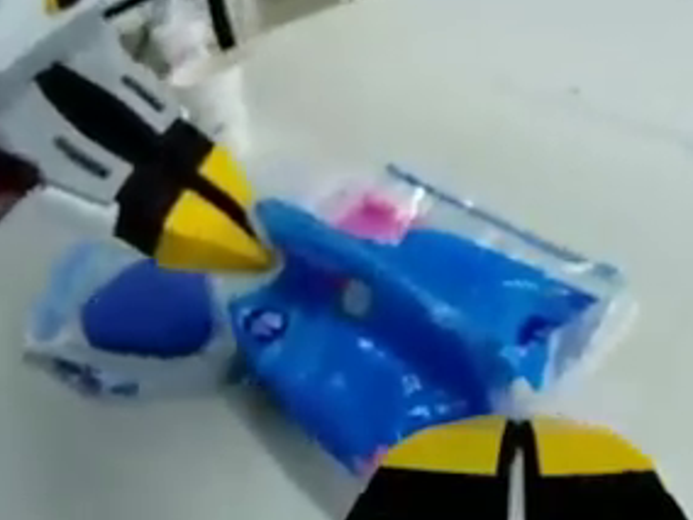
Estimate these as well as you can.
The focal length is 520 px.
Of the spot at pixel <638, 355> and the spot at pixel <364, 386>, the one farther from the camera is the spot at pixel <638, 355>.
Comparing the spot at pixel <342, 260> with the spot at pixel <496, 130>, the object at greater depth is the spot at pixel <496, 130>.
The z-distance from the camera to the spot at pixel <350, 496> is 21 cm.
The distance between the camera and the spot at pixel <689, 487> comes out to 16 cm.
The distance between the lens and the spot at pixel <262, 452> is 24 cm.
The distance separating the spot at pixel <364, 386> and the spot at pixel <638, 355> is roughly 14 cm.
The distance from the spot at pixel <350, 496> to the spot at pixel <689, 487> is 14 cm.
